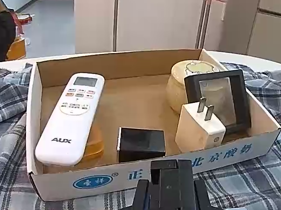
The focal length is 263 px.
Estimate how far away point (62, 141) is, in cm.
19.9
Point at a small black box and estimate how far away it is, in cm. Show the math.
Position in the image: (141, 146)
Endpoints: (118, 145), (164, 142)
Apparent size = sqrt((164 - 118)**2 + (145 - 142)**2) = 46 px
Real size ~ 4.1 cm
Depth = focal length * real size / apparent size = 263 * 4.1 / 46 = 23.4 cm
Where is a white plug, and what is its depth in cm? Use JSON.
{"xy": [199, 126], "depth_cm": 22.9}
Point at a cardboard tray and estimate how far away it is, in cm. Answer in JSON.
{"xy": [95, 184], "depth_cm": 19.6}
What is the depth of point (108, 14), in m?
1.464
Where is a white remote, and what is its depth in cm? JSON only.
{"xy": [71, 122], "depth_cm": 22.0}
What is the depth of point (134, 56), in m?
0.344
